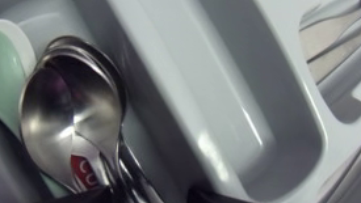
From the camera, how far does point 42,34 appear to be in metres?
0.118

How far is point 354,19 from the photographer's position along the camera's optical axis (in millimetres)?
194

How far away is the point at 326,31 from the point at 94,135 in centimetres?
15.8

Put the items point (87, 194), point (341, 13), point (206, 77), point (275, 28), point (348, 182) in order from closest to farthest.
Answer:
point (87, 194) < point (275, 28) < point (206, 77) < point (348, 182) < point (341, 13)

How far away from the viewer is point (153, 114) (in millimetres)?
110

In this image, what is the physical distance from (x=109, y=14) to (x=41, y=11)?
0.041 metres

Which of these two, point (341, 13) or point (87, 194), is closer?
point (87, 194)

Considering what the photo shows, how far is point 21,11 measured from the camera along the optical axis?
0.365ft

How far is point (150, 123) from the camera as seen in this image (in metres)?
0.116

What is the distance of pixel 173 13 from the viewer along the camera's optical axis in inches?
5.20

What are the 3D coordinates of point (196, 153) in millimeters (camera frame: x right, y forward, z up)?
(5, 100, -18)

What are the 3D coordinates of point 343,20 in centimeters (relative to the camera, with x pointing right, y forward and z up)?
(11.7, 18.6, 5.9)

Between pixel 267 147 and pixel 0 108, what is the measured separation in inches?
4.52

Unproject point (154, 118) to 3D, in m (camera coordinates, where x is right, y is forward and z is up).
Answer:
(-0.010, 0.111, -0.006)

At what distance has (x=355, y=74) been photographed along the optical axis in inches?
6.69

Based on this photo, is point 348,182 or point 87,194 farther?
point 348,182

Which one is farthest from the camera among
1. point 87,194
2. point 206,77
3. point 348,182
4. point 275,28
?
point 348,182

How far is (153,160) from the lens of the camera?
0.122 m

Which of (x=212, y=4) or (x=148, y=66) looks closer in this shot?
(x=148, y=66)

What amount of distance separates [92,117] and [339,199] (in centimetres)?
15.7

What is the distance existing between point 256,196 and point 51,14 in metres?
0.114

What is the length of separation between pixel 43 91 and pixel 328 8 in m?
0.183

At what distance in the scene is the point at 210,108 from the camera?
0.132 m
